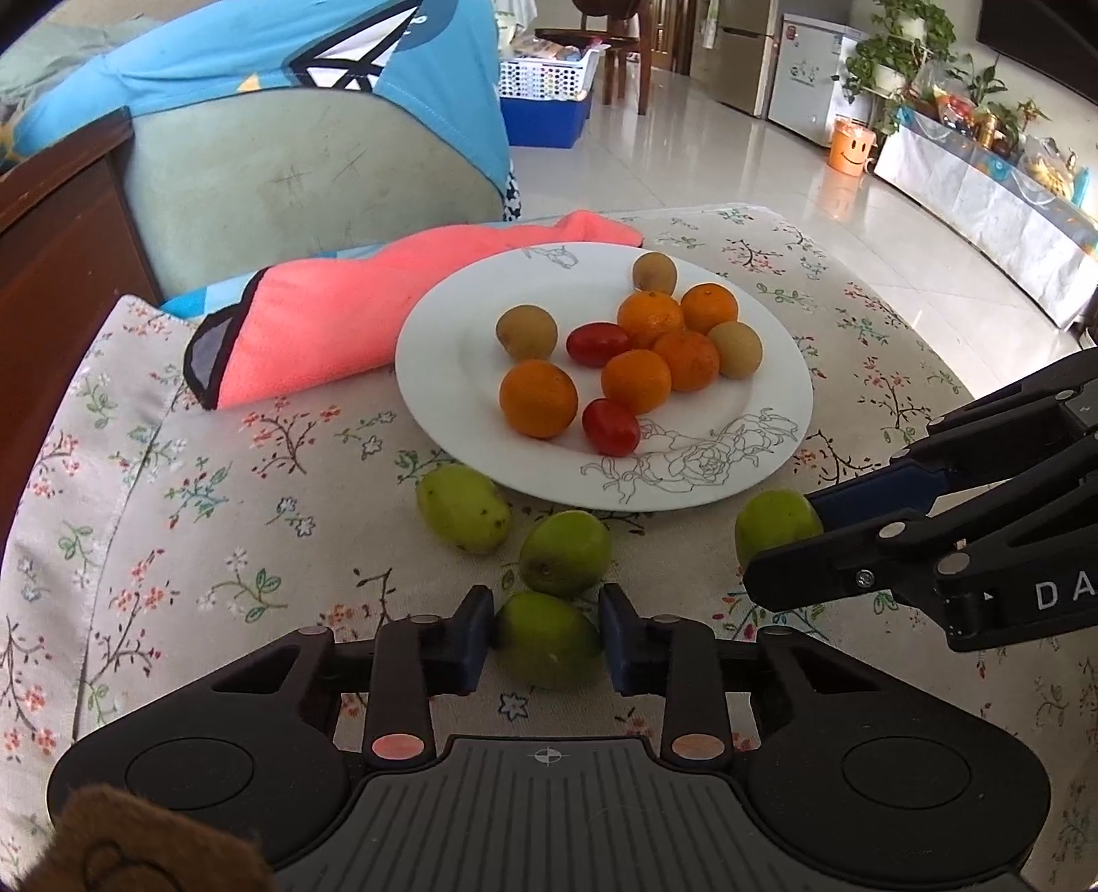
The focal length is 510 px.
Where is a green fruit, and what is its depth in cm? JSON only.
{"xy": [566, 552], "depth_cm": 15.8}
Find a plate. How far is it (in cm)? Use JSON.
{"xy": [711, 444], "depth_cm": 20.8}
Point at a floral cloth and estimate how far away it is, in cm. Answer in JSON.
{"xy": [177, 534], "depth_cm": 18.5}
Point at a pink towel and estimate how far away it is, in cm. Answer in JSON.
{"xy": [307, 323], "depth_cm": 23.9}
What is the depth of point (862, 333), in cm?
29.5
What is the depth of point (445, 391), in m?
0.220
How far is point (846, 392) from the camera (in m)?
0.251
